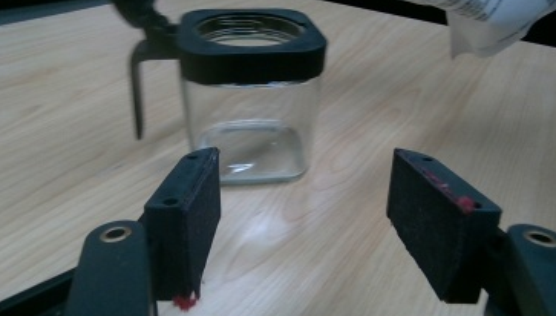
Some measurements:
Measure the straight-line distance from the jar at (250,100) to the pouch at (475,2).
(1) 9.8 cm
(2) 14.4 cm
(2)
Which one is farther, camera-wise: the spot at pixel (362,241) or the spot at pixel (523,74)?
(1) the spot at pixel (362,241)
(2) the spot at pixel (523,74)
(2)
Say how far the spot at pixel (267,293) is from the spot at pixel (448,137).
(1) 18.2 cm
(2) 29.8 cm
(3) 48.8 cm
(1)
